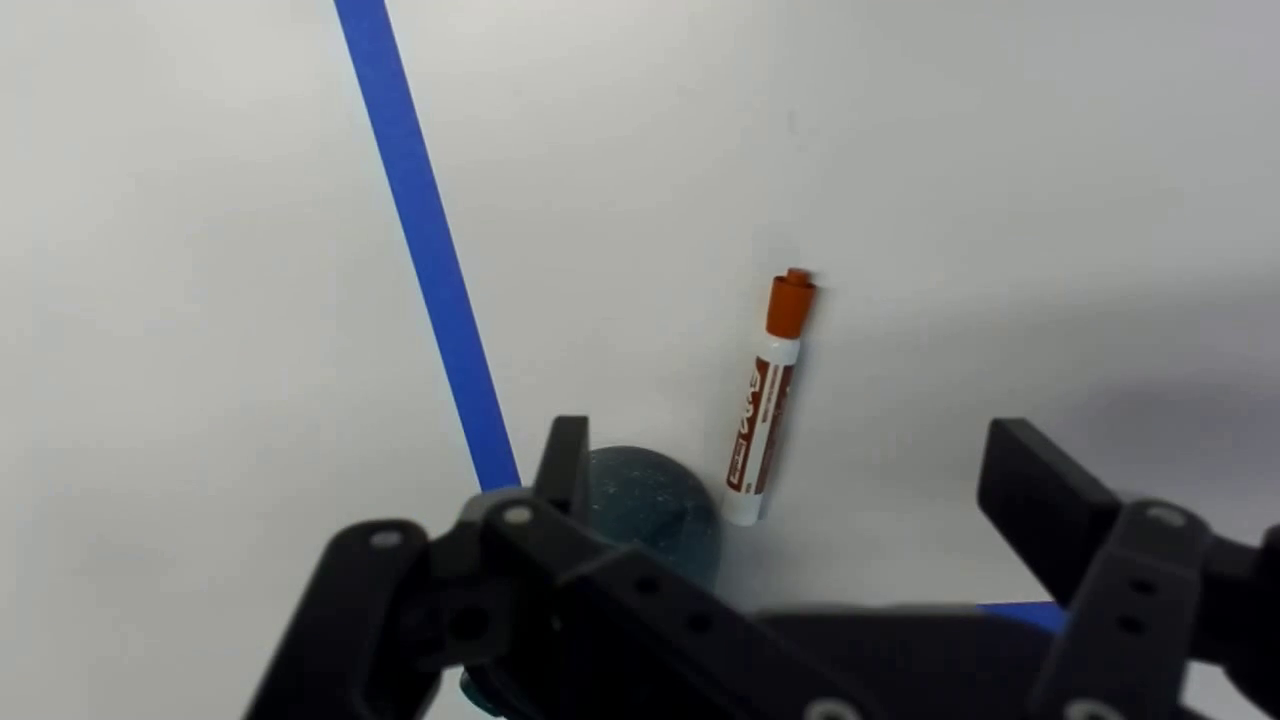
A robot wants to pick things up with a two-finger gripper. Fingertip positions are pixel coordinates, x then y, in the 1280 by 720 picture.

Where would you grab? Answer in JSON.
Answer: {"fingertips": [[723, 388], [809, 408]]}

